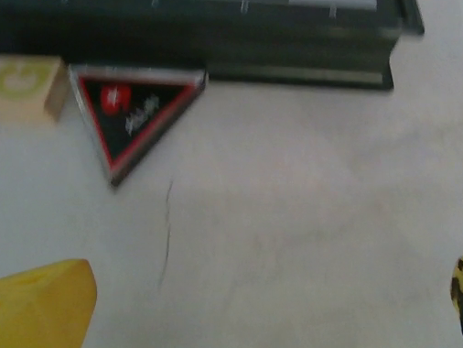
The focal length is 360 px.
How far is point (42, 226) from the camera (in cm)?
14.5
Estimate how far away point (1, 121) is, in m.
0.17
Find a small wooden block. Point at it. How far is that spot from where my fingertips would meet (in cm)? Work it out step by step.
Where the fingertips would meet: at (273, 277), depth ≈ 9.3 cm
Small wooden block: at (20, 85), depth ≈ 16.2 cm
Ahead = object depth − fingertip depth = 16.2 − 9.3 = 6.9 cm
Right of the fingertips ≈ -11.4 cm
Down from the fingertips ≈ -6.0 cm
Straight-line distance = √(ahead² + right² + down²) = √(6.9² + (-11.4)² + (-6.0)²) = 14.6 cm
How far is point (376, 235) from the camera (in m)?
0.15
